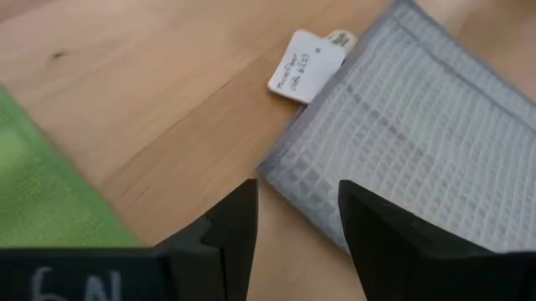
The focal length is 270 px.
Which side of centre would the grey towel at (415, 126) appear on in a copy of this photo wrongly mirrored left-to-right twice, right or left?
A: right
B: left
A
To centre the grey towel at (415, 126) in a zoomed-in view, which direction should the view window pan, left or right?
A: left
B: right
B
